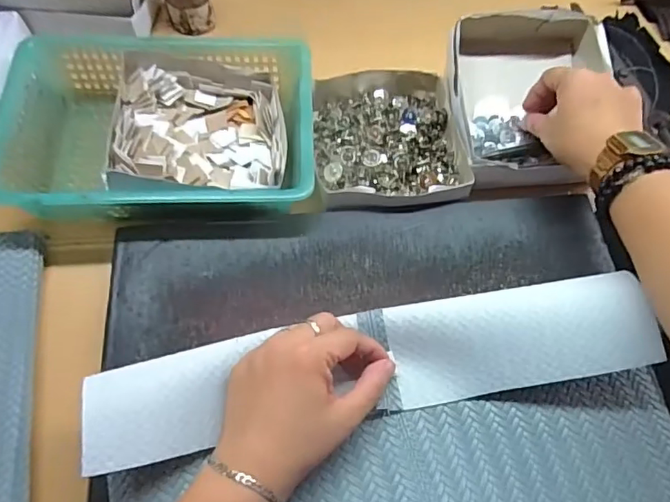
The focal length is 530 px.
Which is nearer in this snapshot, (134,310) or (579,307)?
(579,307)

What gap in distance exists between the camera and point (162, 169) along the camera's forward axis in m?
0.426

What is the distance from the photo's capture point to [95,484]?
347mm

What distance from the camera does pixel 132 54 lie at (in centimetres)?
46.9

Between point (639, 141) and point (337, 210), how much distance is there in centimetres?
23.6

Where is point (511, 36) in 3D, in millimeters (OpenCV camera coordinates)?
(166, -202, 488)

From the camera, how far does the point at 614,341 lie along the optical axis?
35.0 centimetres

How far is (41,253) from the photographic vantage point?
0.434 m

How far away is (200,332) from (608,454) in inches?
12.07

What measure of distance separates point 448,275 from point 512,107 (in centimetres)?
20.1

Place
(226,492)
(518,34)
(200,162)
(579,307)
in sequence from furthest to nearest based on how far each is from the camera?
1. (518,34)
2. (200,162)
3. (579,307)
4. (226,492)

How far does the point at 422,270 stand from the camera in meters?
0.423

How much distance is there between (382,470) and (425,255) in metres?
0.170

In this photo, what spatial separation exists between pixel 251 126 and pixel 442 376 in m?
0.277

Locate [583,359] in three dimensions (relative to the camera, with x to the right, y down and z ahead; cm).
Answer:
(17.4, 7.6, 35.4)

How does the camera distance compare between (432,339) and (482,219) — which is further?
(482,219)

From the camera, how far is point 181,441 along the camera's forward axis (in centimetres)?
34.0

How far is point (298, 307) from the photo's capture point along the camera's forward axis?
0.407 m

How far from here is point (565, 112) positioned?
418 mm

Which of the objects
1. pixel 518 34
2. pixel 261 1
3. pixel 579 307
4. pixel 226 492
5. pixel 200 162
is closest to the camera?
pixel 226 492

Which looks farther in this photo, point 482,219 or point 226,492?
point 482,219

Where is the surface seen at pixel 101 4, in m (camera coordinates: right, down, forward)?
(-0.214, -0.228, 0.513)

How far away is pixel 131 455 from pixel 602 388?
32.5 centimetres
